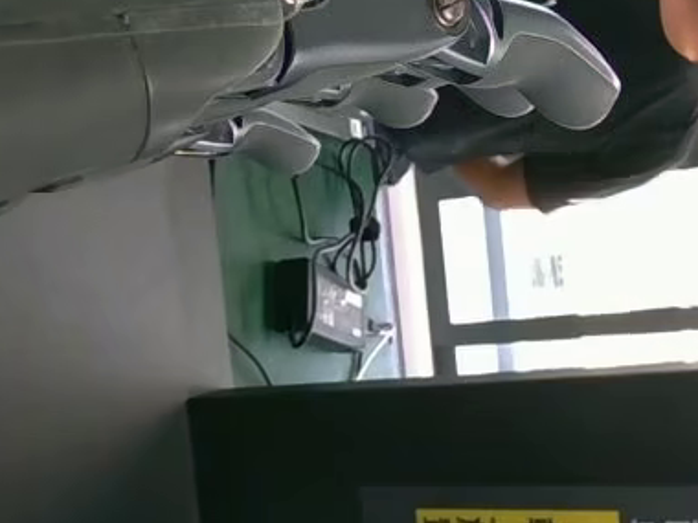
**Question:** From the camera, how far is the point at x=19, y=472 (cm)? Reply in plain English.
**Answer:** Looking through the camera, the point at x=19, y=472 is about 28.8 cm away.

**Question:** Now find how far the point at x=28, y=285 is from the point at x=19, y=472. In cm, please. Reply in plain English.
**Answer:** The real-world distance between the point at x=19, y=472 and the point at x=28, y=285 is approximately 6.9 cm.

**Question:** Depth reading at the point at x=634, y=389 (cm)? Reply in plain English.
**Answer:** The camera is separated from the point at x=634, y=389 by 32.2 cm.

**Question:** Which has the lower depth value, the point at x=359, y=448 or the point at x=671, y=446? Reply in plain English.
**Answer:** Comparing the point at x=359, y=448 with the point at x=671, y=446, the nearer to the camera is the point at x=671, y=446.

**Question:** What depth would a depth sensor at the camera report for the point at x=649, y=496 (cm)? Reply in plain English.
**Answer:** From the lens, the point at x=649, y=496 is about 31.8 cm away.

**Question:** What depth does the camera see the point at x=28, y=285 at (cm)? Reply in plain English.
**Answer:** The point at x=28, y=285 appears at a camera distance of 30.7 cm.

